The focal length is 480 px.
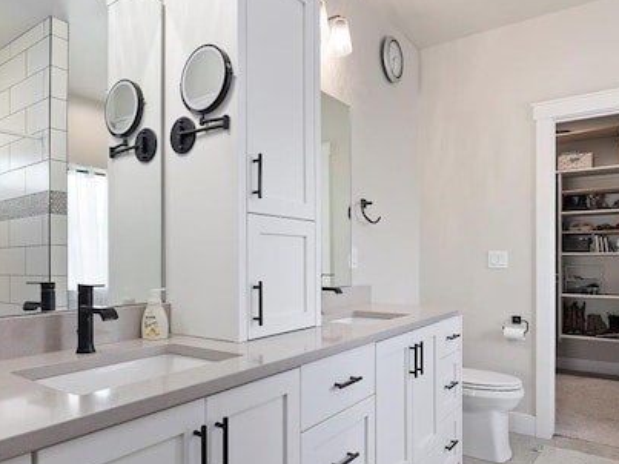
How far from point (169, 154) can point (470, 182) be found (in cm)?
247

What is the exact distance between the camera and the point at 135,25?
166 centimetres

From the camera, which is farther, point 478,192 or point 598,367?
point 598,367

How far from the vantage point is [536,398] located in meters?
3.18

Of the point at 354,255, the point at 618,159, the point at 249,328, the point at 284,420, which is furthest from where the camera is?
the point at 618,159

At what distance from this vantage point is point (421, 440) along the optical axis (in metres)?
2.00

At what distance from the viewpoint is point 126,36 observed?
5.36 feet

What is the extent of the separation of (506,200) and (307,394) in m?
2.56

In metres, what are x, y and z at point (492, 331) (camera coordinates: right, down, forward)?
(1.24, 0.69, 3.38)

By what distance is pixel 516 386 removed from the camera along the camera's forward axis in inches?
108

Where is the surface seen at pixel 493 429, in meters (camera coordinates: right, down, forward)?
(1.03, 1.12, 2.72)

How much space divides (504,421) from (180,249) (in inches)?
86.1

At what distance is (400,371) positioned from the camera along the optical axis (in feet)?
6.06

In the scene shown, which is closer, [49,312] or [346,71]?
[49,312]

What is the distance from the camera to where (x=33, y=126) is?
131cm

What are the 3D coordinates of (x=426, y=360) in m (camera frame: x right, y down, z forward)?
(0.49, 0.55, 2.06)

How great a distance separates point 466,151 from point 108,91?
8.72 feet

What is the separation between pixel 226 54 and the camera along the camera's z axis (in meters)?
1.55

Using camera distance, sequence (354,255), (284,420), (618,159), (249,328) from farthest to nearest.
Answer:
(618,159)
(354,255)
(249,328)
(284,420)

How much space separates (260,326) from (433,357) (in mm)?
950

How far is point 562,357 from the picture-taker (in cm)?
504

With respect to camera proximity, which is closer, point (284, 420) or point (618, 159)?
point (284, 420)

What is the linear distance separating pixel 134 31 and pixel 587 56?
282 centimetres
